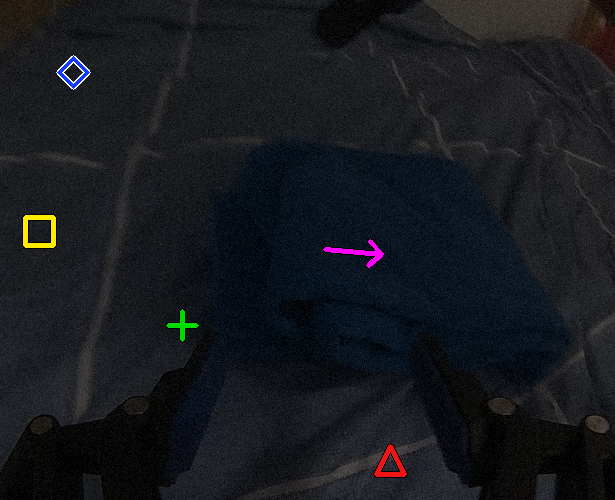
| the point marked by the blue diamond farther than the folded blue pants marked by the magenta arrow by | 148 millimeters. |
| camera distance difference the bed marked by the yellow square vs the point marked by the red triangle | 51 millimeters. |
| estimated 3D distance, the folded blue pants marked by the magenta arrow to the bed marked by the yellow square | 252 millimeters. |
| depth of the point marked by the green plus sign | 200 millimeters. |
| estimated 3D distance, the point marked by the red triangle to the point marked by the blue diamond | 527 millimeters. |
